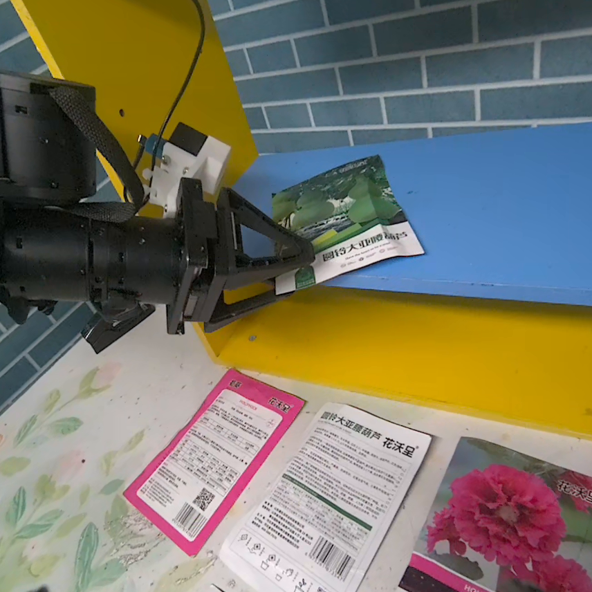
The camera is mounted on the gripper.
In this photo, with respect to the white packet at pixel (330,505), does the crimson bloom appear left or right?
A) left
B) right
Answer: B)
Someone wants to drag the pink-edged packet at pixel (212,463) to the white packet at pixel (330,505). Do they drag it right or left in the picture?
A) right
B) left
Answer: A)
In this photo, with respect to the seed bag at pixel (344,211), does the pink-edged packet at pixel (212,463) appear left or right?
A) right
B) left
Answer: B)
